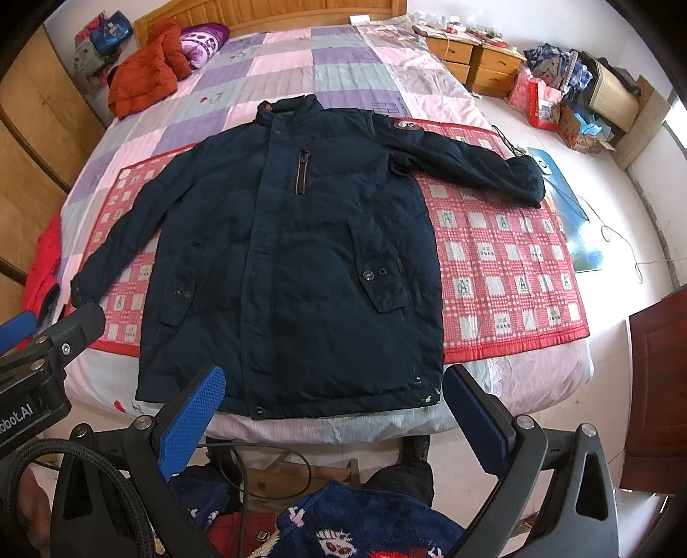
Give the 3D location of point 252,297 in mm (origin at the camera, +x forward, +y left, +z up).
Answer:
(445, 152, -11)

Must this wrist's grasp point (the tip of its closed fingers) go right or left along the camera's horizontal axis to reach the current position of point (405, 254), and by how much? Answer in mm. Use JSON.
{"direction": "right", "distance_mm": 112}

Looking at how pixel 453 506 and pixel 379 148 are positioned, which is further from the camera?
pixel 453 506

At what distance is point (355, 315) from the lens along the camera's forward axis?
1.361ft

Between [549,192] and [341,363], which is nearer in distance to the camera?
[341,363]

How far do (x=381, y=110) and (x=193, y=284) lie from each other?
757mm

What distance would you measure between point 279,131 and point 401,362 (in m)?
0.623

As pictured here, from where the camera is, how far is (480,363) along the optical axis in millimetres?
438

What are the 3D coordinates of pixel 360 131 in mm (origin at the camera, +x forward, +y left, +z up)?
(580, -52, 397)

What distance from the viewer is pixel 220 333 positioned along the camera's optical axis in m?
0.424

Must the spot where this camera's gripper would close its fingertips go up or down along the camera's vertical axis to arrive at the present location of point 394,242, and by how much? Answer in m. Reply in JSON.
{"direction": "up", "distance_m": 0.122}

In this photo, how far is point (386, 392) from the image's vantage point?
0.382 metres

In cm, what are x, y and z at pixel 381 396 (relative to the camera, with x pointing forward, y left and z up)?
(38.2, -6.3, -16.2)

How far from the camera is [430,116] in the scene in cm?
71.7

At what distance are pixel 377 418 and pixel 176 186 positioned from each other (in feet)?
2.303

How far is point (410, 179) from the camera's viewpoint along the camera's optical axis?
0.532 meters

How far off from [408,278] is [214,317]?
1.136 ft

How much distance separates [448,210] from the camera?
0.555 metres

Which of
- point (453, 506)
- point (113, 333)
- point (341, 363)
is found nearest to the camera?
point (341, 363)

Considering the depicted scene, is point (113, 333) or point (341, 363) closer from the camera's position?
point (341, 363)

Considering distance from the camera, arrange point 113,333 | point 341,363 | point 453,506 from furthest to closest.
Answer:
point 453,506
point 113,333
point 341,363

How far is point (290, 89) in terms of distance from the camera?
80.8cm

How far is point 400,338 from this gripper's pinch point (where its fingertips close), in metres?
0.290

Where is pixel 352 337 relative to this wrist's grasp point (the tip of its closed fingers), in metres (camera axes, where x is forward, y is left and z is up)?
(0.273, -0.018, -0.035)

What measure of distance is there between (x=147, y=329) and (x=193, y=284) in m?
0.146

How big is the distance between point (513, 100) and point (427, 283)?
237.1cm

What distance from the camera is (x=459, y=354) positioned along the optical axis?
1.469ft
